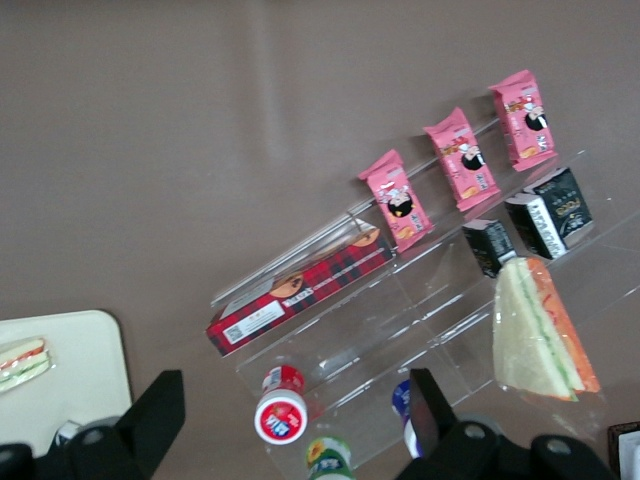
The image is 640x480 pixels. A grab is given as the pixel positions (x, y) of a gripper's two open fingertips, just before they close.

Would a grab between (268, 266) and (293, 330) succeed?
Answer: Yes

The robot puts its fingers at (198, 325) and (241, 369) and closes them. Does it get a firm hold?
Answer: No

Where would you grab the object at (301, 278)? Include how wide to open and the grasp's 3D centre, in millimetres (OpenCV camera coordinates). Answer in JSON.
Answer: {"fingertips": [[287, 266], [313, 309]], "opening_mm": 65, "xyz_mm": [-30, 60, 484]}

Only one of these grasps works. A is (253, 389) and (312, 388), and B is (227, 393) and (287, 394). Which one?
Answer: A

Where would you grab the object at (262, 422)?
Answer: [[248, 404], [315, 409]]

